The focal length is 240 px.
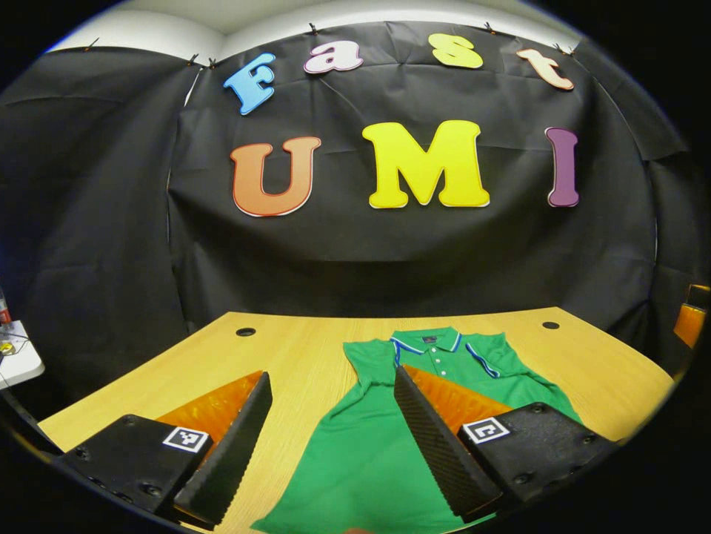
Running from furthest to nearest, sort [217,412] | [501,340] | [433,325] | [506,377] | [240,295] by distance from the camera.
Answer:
[240,295] → [433,325] → [501,340] → [506,377] → [217,412]

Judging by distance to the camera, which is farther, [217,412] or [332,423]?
[332,423]

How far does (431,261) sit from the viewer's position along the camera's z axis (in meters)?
0.642

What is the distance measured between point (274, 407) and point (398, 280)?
484 mm

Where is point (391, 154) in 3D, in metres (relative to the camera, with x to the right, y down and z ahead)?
(0.114, -0.366, 0.613)

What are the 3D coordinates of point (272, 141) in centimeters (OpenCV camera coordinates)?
(-24.9, -46.2, 63.0)

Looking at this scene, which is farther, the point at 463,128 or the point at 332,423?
the point at 463,128

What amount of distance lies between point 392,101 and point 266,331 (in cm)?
85.0

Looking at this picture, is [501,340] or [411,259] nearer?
[501,340]

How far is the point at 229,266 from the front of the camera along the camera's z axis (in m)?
0.678

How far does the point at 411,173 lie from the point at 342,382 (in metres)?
0.605

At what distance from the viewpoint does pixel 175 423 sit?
5.6 centimetres

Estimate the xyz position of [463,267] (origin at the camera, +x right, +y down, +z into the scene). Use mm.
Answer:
(318, 0, 648)

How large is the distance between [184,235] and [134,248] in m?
0.187

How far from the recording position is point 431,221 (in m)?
0.630

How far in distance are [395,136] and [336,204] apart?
301mm

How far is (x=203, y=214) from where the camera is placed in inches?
24.72

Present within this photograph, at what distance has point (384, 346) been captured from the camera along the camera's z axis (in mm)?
450

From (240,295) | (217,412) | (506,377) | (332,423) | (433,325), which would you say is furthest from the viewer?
(240,295)

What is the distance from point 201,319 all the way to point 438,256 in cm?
80.2

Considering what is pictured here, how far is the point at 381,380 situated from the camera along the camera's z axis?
336 millimetres

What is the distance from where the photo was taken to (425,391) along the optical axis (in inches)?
4.19

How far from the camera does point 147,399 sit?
0.203 metres
